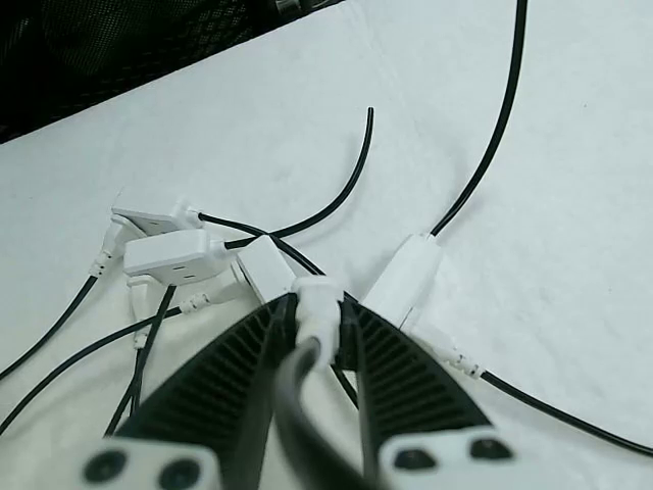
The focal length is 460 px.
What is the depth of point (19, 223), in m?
0.346
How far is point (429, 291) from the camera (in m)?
0.228
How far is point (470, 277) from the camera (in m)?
0.226
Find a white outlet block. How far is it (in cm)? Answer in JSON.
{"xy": [176, 256], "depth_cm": 24.4}
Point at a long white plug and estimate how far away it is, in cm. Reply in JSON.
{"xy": [407, 279], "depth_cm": 21.2}
